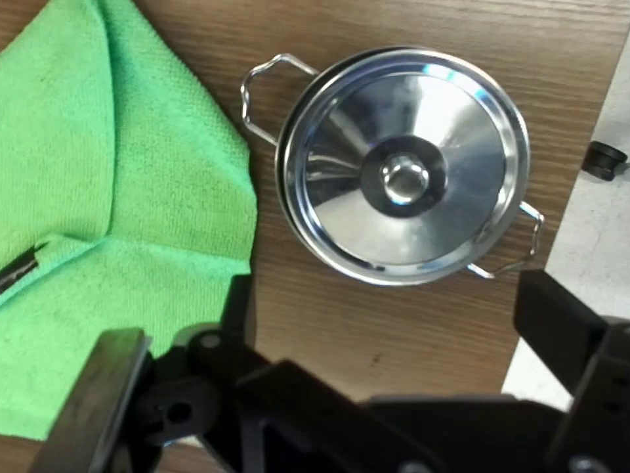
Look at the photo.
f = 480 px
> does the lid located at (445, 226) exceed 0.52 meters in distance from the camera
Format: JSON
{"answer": false}
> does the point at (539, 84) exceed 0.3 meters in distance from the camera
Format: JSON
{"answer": false}
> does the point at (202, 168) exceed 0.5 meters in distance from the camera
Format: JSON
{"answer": false}
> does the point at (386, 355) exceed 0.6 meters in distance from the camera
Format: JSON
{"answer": false}
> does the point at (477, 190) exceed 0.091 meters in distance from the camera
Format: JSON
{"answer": true}
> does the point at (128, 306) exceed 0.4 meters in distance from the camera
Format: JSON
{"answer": false}
